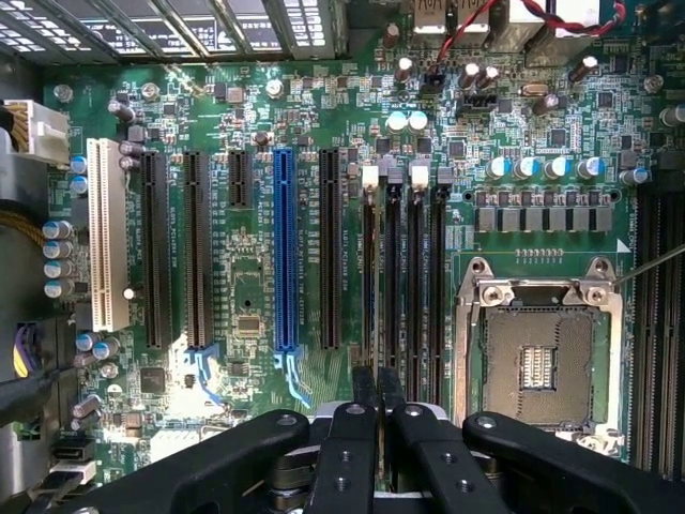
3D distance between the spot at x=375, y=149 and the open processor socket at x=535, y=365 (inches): 4.9
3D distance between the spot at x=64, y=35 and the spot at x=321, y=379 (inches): 7.3
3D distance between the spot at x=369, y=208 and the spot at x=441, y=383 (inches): 3.5
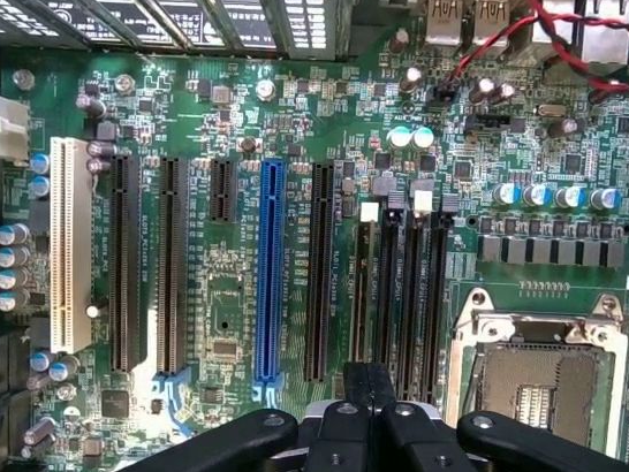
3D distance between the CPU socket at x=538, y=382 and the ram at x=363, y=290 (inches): 3.4
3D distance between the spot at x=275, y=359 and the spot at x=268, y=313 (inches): 0.8
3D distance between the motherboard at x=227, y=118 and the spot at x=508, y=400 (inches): 6.7
